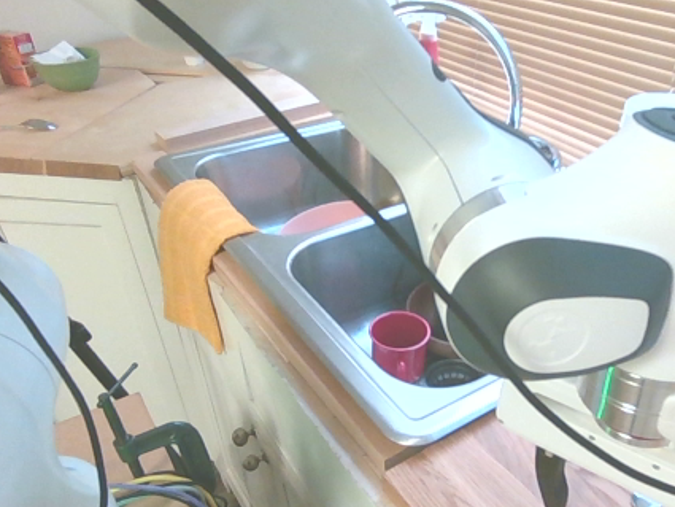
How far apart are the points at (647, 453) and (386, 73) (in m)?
0.284
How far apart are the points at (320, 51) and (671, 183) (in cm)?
17.9
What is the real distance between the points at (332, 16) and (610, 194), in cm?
15.1
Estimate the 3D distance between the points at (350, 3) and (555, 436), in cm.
31.2
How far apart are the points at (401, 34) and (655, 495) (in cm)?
32.8
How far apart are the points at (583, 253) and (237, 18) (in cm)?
17.1
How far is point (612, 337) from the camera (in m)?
0.301
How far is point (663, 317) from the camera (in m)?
0.306
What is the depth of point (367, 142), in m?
0.364
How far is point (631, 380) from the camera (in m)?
0.354
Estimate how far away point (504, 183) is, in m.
0.328
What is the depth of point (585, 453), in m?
0.441
